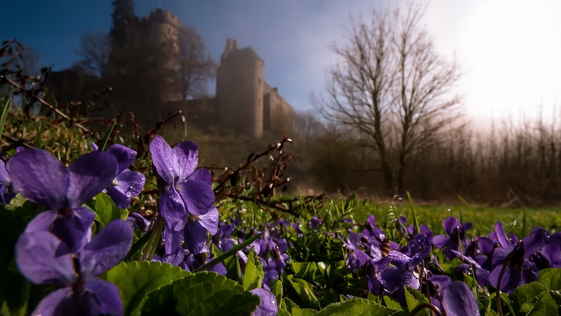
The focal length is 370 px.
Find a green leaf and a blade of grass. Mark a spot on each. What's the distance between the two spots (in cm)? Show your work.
Green leaf: pixel (142, 281), depth ≈ 8.3 cm
Blade of grass: pixel (228, 253), depth ≈ 9.0 cm
Gap in the image plane ≈ 1.9 cm
Depth gap = 9.0 − 8.3 = 0.7 cm
Total distance = √(gap in the image plane² + depth gap²) = √(1.9² + 0.7²) = 2.0 cm
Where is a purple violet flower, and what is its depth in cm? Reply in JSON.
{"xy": [184, 192], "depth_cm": 9.2}
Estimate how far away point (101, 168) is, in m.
0.080
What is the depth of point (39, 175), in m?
0.077
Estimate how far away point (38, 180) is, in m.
0.077
